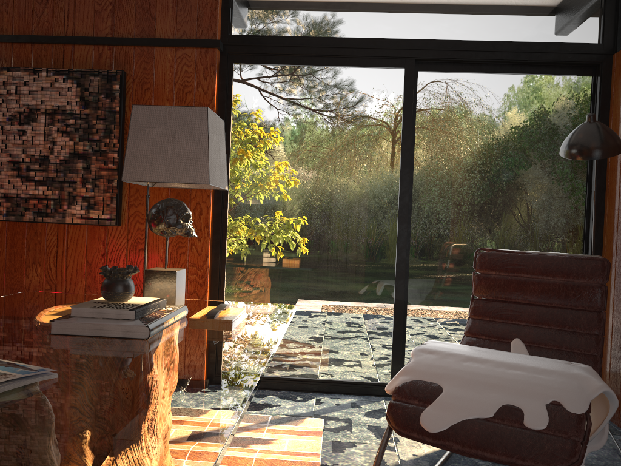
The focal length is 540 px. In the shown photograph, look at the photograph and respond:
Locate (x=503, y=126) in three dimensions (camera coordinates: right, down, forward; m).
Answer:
(1.10, -0.61, 3.06)

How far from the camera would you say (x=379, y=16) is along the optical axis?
3047mm

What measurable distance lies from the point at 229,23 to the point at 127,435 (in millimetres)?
2720

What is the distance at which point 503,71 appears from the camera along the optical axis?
305cm

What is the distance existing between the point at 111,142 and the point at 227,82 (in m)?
0.74

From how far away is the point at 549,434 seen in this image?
150 centimetres

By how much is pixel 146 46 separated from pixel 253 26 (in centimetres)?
62

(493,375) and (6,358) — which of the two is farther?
(493,375)

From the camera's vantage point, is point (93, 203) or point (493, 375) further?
point (93, 203)

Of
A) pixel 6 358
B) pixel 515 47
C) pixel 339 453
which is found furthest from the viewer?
pixel 515 47

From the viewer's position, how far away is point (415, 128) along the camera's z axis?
309 centimetres

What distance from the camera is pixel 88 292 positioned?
10.1 feet

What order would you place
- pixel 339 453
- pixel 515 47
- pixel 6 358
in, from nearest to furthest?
pixel 6 358 < pixel 339 453 < pixel 515 47

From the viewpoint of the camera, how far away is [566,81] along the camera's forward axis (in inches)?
120

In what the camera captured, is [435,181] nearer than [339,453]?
No

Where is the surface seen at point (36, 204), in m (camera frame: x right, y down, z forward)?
(-1.55, -0.16, 3.04)

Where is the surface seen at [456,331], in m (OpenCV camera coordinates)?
(0.84, 0.57, 3.10)

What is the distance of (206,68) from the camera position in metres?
3.02

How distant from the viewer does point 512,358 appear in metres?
1.80

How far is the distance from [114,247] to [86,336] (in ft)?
5.51

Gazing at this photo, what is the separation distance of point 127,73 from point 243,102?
0.67m

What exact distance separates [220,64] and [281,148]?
1.95 feet

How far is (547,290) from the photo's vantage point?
244cm
